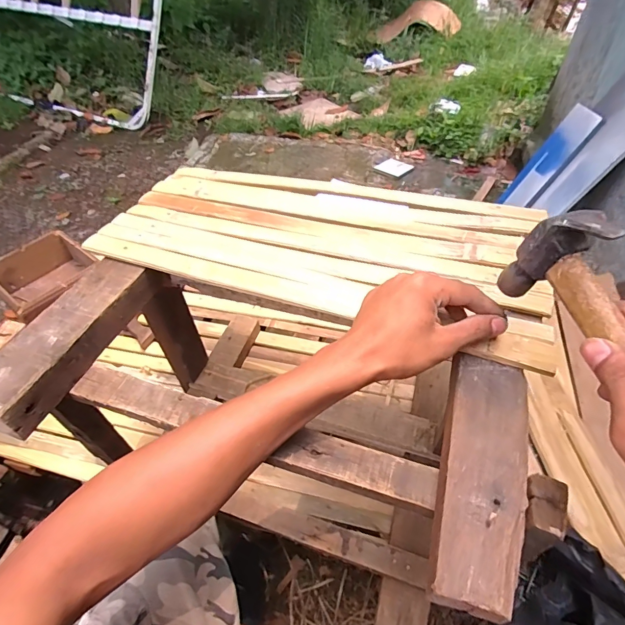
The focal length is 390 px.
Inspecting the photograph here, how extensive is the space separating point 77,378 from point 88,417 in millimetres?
123

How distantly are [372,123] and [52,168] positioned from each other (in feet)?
6.086

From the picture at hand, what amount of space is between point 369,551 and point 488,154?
209.4 cm

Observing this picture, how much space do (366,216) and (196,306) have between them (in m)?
0.558

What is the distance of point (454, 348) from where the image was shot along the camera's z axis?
0.303 meters

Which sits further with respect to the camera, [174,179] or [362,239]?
[174,179]

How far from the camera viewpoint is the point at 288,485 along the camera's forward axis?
2.063ft

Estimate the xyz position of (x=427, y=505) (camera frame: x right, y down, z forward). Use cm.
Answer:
(8.7, 14.7, 30.1)

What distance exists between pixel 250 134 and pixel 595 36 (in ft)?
5.285

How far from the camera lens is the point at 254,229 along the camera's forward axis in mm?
468

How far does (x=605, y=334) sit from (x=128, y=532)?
1.060ft

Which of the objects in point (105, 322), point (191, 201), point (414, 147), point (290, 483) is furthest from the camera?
point (414, 147)

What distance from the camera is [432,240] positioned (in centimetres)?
44.9

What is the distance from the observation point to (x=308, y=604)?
788mm

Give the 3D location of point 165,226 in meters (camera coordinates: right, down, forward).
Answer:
(-0.184, -0.108, 0.486)

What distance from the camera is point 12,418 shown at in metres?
0.316

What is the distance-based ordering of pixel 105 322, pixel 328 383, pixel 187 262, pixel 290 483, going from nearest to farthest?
1. pixel 328 383
2. pixel 105 322
3. pixel 187 262
4. pixel 290 483

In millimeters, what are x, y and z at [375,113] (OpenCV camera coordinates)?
(372, -1184, 2374)

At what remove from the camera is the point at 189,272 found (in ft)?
1.380

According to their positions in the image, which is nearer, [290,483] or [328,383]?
[328,383]

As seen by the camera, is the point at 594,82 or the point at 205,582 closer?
the point at 205,582

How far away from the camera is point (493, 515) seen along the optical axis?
26.2cm

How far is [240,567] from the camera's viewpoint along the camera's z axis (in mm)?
821
